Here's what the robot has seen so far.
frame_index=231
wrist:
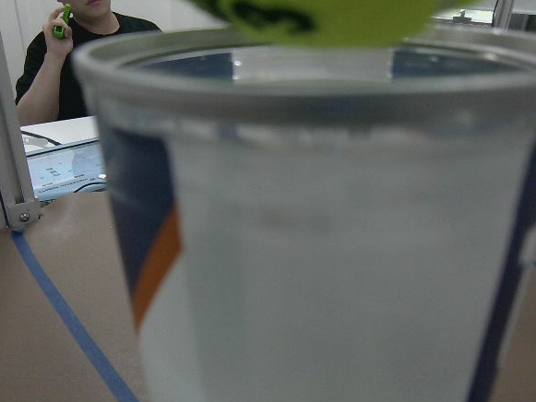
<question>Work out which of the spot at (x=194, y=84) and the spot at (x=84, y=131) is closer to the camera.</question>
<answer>The spot at (x=194, y=84)</answer>
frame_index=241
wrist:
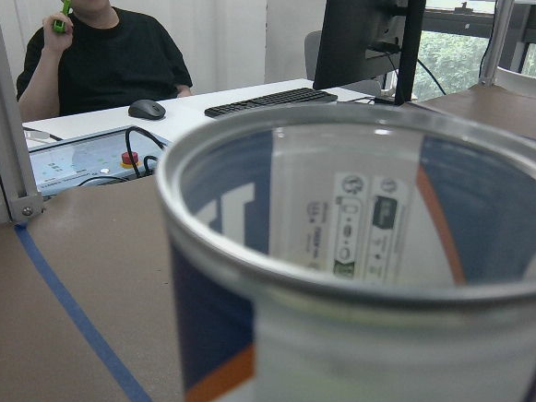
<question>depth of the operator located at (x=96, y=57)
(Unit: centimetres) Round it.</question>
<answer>Approximately 122 cm</answer>
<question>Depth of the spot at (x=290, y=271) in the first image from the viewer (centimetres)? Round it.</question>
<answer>Approximately 14 cm</answer>
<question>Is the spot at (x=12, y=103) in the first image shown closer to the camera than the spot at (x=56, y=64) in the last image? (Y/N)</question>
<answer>Y</answer>
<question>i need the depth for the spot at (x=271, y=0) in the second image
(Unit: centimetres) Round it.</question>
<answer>Approximately 214 cm</answer>
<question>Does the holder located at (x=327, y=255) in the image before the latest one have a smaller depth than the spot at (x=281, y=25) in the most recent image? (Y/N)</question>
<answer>Y</answer>
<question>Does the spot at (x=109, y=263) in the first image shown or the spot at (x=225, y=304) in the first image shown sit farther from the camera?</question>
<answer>The spot at (x=109, y=263) in the first image shown</answer>
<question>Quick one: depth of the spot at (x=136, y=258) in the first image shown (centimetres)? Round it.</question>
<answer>Approximately 16 cm</answer>
